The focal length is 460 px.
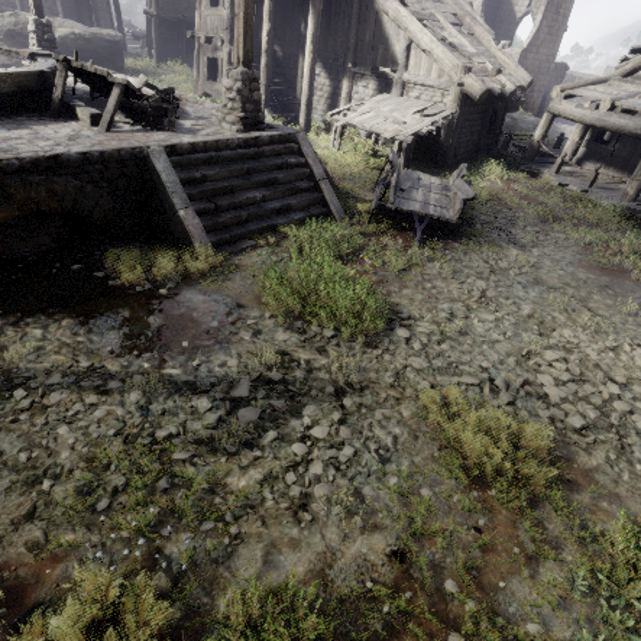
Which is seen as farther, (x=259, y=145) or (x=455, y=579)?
(x=259, y=145)

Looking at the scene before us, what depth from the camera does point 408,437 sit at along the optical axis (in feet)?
17.1

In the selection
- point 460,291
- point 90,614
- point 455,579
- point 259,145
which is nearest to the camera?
point 90,614

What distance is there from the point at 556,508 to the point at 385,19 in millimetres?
17320

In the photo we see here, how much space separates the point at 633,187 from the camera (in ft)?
44.3

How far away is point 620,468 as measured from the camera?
17.0 ft

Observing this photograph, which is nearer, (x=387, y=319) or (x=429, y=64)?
(x=387, y=319)

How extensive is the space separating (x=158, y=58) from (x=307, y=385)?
103 feet

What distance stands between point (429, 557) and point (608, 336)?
5.55 meters

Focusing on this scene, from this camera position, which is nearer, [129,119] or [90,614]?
[90,614]

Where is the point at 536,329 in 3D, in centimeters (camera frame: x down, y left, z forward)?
(14, -357, 753)

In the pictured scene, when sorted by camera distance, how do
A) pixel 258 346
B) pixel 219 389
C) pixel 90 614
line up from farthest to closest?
1. pixel 258 346
2. pixel 219 389
3. pixel 90 614

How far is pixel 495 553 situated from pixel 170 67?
110 feet

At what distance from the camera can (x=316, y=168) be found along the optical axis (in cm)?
1053

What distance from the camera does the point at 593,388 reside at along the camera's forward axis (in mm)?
6284

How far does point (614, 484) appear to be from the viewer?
196 inches

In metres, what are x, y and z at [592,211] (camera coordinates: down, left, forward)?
(-3.08, -7.71, 12.75)

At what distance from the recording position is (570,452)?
17.4ft

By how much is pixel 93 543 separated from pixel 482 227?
32.2ft

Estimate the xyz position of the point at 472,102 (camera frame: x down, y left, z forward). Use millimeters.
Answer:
(-7901, -5508, 16327)

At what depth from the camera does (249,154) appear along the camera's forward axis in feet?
31.4

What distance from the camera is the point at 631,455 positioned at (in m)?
5.36

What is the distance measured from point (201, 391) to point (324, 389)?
4.78 feet
